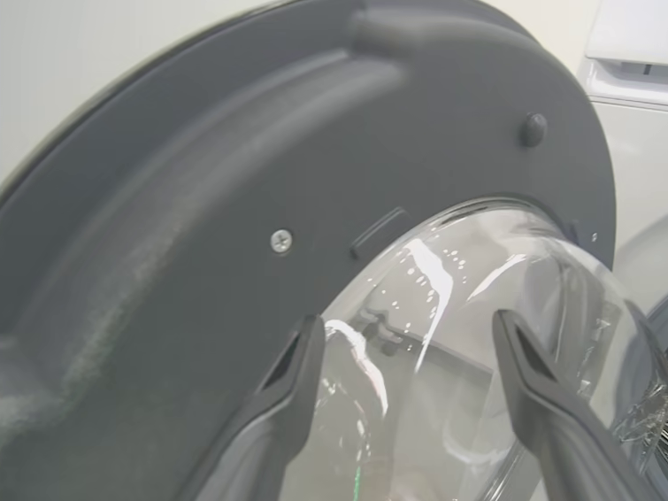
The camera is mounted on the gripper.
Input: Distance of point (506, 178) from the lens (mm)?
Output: 190 mm
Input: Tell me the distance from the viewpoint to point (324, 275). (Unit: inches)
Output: 6.0 in
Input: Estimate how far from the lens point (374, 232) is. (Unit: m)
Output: 0.158 m
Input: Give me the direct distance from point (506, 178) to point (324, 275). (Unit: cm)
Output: 9.9 cm
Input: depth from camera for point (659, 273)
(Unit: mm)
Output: 374 mm
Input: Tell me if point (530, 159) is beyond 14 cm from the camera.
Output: yep
